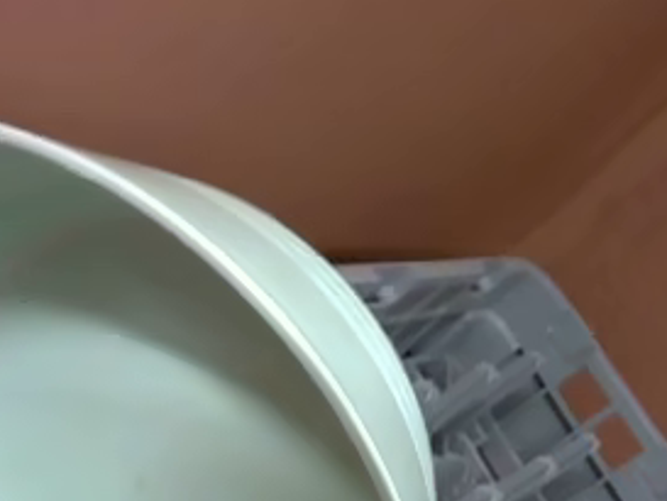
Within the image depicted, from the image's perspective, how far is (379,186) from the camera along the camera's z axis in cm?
42.6

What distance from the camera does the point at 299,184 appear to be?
386 mm

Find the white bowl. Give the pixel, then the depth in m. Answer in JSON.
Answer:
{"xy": [20, 453], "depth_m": 0.149}

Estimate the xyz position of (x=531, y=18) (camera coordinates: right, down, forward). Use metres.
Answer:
(0.093, -0.108, 0.368)

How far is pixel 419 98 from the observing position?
0.38m

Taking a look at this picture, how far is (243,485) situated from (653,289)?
1.478ft

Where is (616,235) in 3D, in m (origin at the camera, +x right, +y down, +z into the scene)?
(0.202, -0.011, 0.546)

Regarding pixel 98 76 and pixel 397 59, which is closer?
pixel 98 76

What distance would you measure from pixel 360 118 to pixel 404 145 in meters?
0.05

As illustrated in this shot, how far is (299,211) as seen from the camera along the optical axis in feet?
1.33

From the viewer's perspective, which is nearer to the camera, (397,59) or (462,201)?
(397,59)

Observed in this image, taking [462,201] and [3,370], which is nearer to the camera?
[3,370]

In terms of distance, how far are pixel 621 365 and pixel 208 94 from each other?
1.223 feet

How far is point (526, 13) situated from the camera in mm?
363

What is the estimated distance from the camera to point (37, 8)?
235 millimetres

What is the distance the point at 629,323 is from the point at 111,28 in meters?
0.41

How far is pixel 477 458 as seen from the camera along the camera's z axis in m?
0.46

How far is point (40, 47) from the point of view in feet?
0.81
